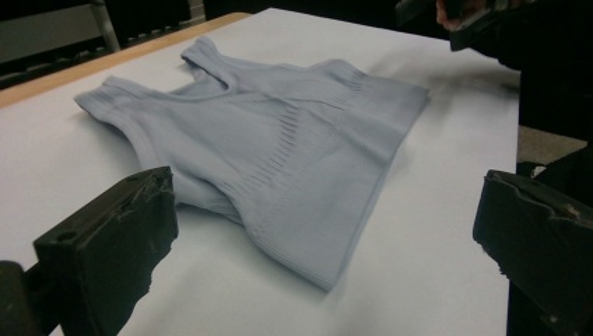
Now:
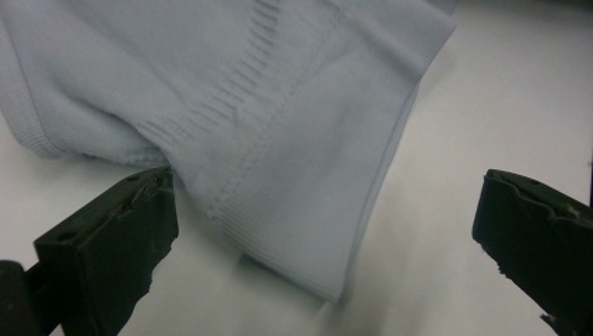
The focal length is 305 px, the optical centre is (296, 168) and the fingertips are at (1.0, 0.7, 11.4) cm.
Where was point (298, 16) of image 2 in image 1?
[307, 129]
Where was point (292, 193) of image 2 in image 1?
[305, 226]
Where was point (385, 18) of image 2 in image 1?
[361, 130]
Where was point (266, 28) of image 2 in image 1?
[288, 136]
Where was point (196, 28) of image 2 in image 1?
[248, 137]
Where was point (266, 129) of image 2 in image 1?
[289, 190]
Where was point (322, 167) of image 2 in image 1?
[323, 213]
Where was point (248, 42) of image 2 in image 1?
[278, 144]
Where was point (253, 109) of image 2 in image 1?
[281, 179]
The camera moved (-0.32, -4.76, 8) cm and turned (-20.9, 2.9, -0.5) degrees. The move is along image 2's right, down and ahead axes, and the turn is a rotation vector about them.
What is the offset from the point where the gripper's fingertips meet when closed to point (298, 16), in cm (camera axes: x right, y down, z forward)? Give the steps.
Same point in image 1: (307, 129)
Lens distortion: small, but the parallax is too slight for a reliable depth
Depth: about 15.4 cm
Right of the camera = (x - centre x) * depth / focal length = (298 - 296) * 15.4 / 305 = 0.1 cm
Down from the camera = (y - centre y) * depth / focal length = (16 - 168) * 15.4 / 305 = -7.7 cm
From the fingertips = (right, down, depth) - fingertips = (0.1, -7.7, 15.4) - (1.0, 0.7, 11.4) = (-0.9, -8.4, 4.0) cm
Between the fingers? no
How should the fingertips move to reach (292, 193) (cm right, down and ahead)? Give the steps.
Same point in image 1: (305, 226)
Lens distortion: small
Corrected for the turn = (305, 226) rotated by (20.9, -2.9, 0.5) degrees = (289, 113)
Disparity in y = 113 - 193 = -80 px
Pixels from centre = 113 - 168 = -55 px
Depth = (focal length * move down - pixels from centre * move ahead) / disparity = (305 * (-4.76) - (-55) * 8) / (-80) = (-1451.8 - (-440)) / (-80) = -1011.8 / (-80) = 12.6 cm
Right of the camera = (x - centre x) * depth / focal length = (292 - 296) * 12.6 / 305 = -0.2 cm
Down from the camera = (y - centre y) * depth / focal length = (193 - 168) * 12.6 / 305 = 1.0 cm
From the fingertips = (right, down, depth) - fingertips = (-0.2, 1.0, 12.6) - (1.0, 0.7, 11.4) = (-1.2, 0.3, 1.2) cm
Between the fingers? maybe
